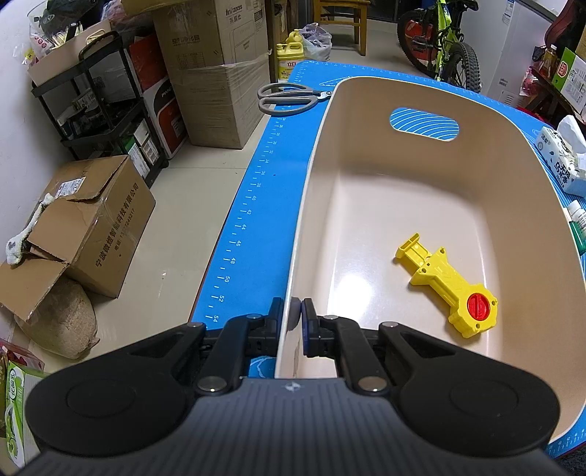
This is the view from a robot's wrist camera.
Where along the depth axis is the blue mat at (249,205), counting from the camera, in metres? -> About 0.300 metres.
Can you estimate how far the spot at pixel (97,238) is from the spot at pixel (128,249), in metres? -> About 0.157 metres.
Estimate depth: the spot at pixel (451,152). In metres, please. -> About 0.270 metres.
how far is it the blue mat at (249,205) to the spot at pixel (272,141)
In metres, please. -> About 0.117 metres.
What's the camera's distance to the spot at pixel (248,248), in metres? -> About 0.269 metres.
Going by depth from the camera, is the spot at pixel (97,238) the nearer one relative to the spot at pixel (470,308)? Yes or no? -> No.
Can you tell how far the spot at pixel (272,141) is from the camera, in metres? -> About 0.362 metres.
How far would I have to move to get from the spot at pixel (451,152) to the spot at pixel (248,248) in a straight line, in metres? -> About 0.254 metres.
